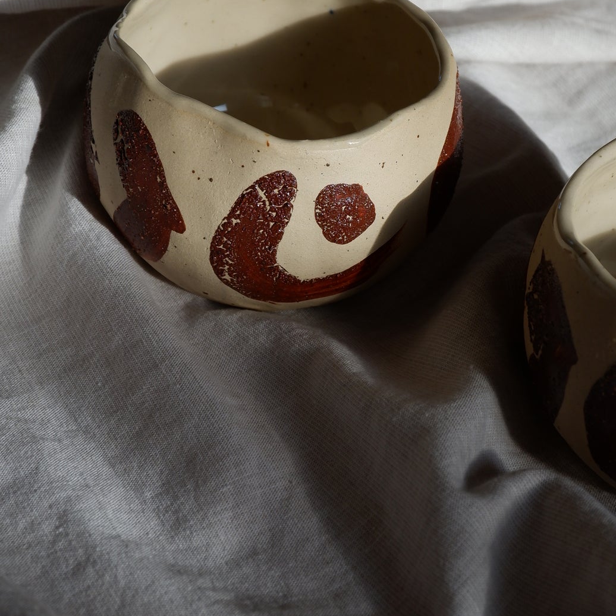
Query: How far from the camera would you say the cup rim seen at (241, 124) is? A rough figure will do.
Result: 15 inches
